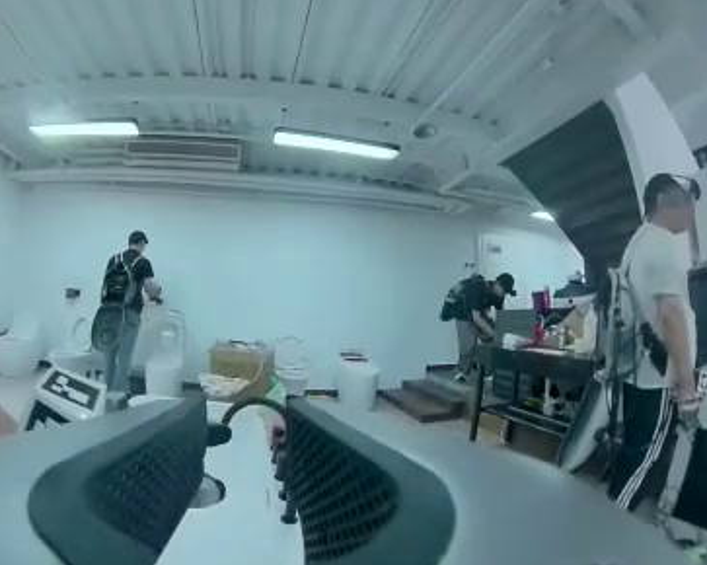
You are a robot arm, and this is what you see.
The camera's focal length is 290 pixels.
Query: Is the distance from the camera to pixel (417, 293) smaller than the distance from the camera to pixel (117, 73)?
Result: No
Query: Is the distance from the camera to pixel (384, 215) smaller than the distance from the camera to pixel (293, 133)?
Result: No
Query: Is the distance from the camera to pixel (199, 211) smaller than the distance from the camera to pixel (446, 34)?
Result: No
Query: Report the point-to-point distance between pixel (446, 34) and pixel (293, 133). Don't use digits.
Result: One hundred fifty-two centimetres
